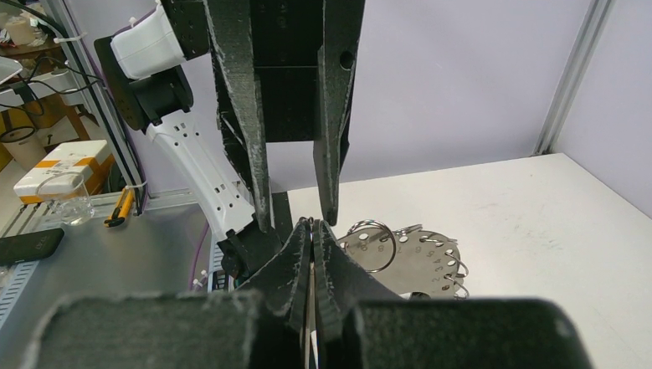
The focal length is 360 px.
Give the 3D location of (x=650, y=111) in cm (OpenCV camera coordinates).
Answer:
(60.9, -13.7, 68.9)

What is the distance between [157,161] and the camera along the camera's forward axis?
0.798 metres

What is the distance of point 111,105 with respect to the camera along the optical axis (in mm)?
692

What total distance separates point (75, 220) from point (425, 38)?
840mm

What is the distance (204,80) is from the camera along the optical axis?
2.314 ft

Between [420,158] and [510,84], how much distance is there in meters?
0.259

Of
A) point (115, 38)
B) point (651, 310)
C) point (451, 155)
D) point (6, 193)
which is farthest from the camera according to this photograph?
point (6, 193)

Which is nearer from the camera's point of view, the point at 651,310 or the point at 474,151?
the point at 651,310

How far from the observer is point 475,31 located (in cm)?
74.0

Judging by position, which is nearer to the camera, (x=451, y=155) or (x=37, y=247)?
(x=37, y=247)

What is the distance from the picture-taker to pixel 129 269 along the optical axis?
0.670 meters

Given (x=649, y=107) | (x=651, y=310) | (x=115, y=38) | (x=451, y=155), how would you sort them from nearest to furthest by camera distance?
(x=115, y=38)
(x=651, y=310)
(x=649, y=107)
(x=451, y=155)

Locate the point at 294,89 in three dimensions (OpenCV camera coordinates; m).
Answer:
(-0.019, -0.055, 0.210)

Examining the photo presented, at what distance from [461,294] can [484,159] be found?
1.541 feet

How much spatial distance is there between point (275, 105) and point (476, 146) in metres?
0.818

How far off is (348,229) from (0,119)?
2.873 m

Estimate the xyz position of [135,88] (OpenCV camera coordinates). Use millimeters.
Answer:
(-253, -127, 469)

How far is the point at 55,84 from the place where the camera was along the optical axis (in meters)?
0.618

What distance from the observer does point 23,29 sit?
207.6cm

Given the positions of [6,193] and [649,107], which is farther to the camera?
[6,193]

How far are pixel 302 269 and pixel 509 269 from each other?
648 millimetres

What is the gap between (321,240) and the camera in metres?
0.117

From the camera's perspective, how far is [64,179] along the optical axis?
43.71 inches
